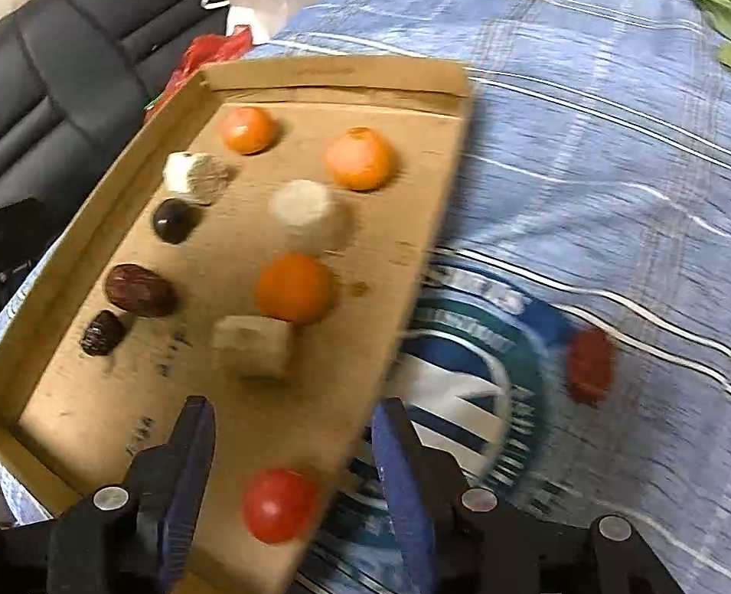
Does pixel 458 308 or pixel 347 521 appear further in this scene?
pixel 458 308

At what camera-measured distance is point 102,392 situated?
0.731 feet

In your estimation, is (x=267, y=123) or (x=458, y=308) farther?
(x=267, y=123)

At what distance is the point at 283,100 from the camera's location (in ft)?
1.043

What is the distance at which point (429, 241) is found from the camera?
0.642ft

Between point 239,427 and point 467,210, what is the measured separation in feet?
0.514

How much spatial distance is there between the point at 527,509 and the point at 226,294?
0.589 feet

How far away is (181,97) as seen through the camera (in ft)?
1.001

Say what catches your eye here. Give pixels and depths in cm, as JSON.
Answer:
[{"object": "red tomato", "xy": [281, 506], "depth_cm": 15.8}, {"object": "shallow cardboard tray", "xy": [12, 416], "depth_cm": 21.9}, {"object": "red date", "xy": [589, 361], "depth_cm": 17.6}]

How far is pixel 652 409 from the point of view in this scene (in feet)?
0.557

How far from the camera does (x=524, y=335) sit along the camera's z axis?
0.201 meters

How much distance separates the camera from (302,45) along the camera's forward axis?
0.353 meters

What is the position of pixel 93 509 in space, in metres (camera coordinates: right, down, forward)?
(-0.046, 0.038, 0.066)

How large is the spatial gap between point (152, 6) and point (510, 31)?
0.920m

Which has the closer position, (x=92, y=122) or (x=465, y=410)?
(x=465, y=410)

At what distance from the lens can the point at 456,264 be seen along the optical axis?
9.00 inches

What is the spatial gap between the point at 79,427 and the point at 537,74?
363mm

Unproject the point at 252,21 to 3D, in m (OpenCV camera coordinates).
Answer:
(-0.184, -0.493, 0.718)
